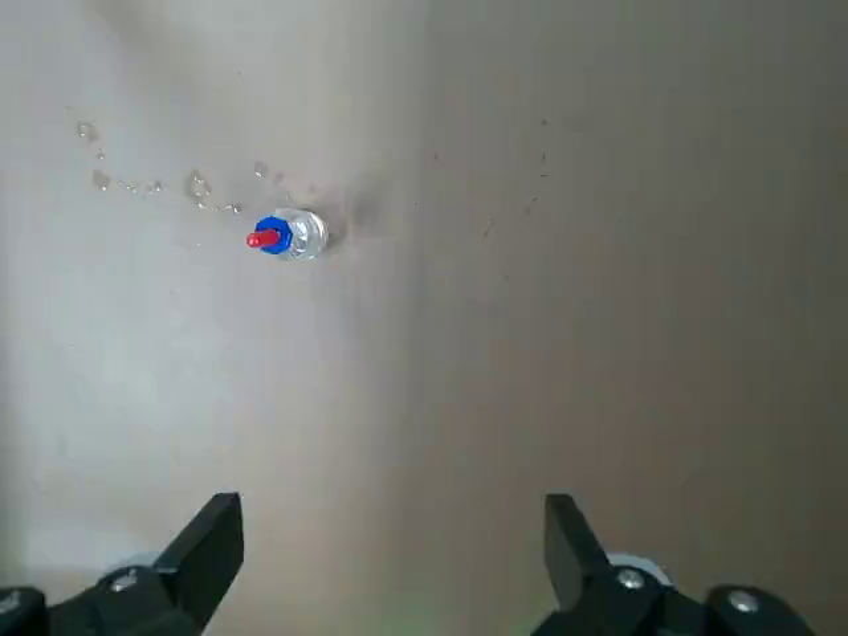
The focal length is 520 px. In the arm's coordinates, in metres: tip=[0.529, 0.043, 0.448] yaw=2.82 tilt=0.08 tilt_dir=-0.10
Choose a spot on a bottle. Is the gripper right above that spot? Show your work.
Bottle: at (286, 237)
Going straight down, the gripper lands at: (449, 316)
Error right in the image: about -0.151 m
Error up in the image: about 0.090 m
Image right, in the arm's axes = (cos(yaw), sin(yaw)) = (cos(2.82), sin(2.82)) = (-0.949, 0.316)
Image up, in the arm's axes = (-sin(yaw), cos(yaw)) = (-0.316, -0.949)
Move = error right * image right + error up * image up = -0.151 * (-0.949, 0.316) + 0.090 * (-0.316, -0.949) = (0.115, -0.133) m
Goal = tip + move = (0.529, 0.043) + (0.115, -0.133) = (0.644, -0.090) m
Distance to move = sqrt(0.115^2 + (-0.133)^2) = 0.176 m
Lined up (within 0.02 m)? 0.176 >= 0.02, so no
